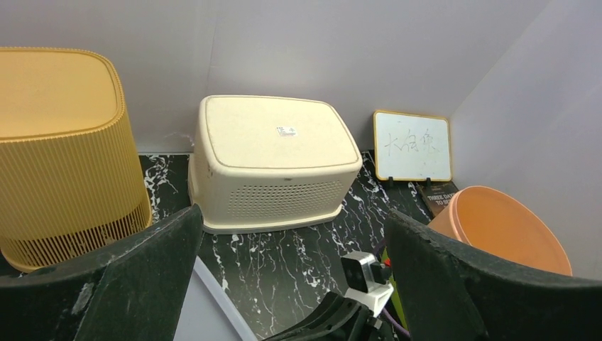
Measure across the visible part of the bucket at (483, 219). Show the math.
Physical size: about 23.6 cm
Opposite edges: (448, 203), (563, 250)
Size in pixels = sqrt((563 - 448)^2 + (250 - 203)^2) = 124 px
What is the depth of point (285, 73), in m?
0.744
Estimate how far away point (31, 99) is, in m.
0.397
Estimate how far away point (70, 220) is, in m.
0.475
